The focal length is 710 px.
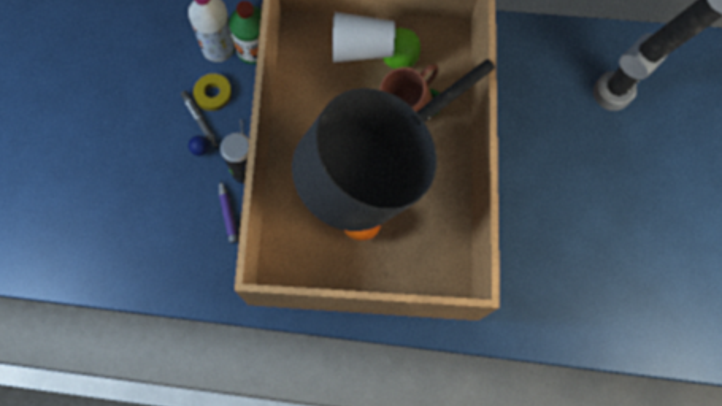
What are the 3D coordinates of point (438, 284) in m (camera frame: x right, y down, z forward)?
(0.135, 0.142, 1.260)

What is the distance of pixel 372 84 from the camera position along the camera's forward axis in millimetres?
1361

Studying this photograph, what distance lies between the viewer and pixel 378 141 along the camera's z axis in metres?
1.202

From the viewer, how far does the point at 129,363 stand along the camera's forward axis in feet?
6.100

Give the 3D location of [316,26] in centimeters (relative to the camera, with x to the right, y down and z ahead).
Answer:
(-8.8, -35.2, 139.3)

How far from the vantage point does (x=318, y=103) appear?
53.05 inches

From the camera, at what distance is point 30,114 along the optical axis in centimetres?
132.9

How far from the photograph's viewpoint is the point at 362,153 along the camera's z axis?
3.877 feet

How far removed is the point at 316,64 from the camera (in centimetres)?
137.0

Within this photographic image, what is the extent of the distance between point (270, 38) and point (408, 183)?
1.221 feet

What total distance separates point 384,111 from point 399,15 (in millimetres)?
345

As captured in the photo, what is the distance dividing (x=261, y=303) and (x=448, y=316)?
1.044 ft

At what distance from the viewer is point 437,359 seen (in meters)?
1.890

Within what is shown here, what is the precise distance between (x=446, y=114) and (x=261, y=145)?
366mm
